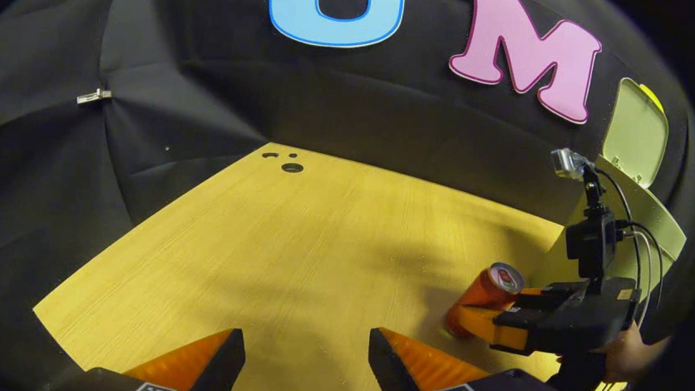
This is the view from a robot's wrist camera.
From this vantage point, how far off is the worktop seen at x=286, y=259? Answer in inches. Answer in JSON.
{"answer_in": 14.6}
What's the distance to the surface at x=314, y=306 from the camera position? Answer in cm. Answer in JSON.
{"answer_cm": 30.5}
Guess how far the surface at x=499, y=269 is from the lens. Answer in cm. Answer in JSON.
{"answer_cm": 26.3}
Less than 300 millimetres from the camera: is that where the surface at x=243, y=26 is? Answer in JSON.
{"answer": false}
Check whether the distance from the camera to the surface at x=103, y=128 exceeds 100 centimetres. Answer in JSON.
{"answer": false}
